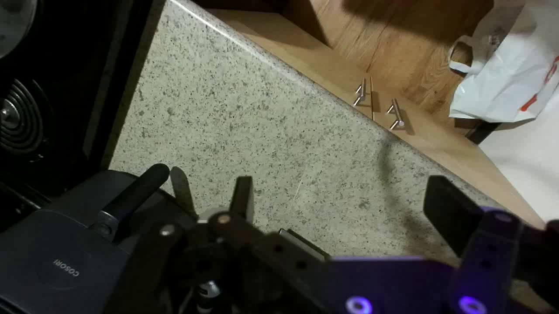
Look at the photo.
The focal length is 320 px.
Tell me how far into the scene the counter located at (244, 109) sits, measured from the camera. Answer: 50.8 cm
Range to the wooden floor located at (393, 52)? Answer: 121.2 cm
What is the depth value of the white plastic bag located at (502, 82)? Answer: 89.6 cm
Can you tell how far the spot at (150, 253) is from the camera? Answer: 9.6 cm
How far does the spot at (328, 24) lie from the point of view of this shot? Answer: 122.5 cm
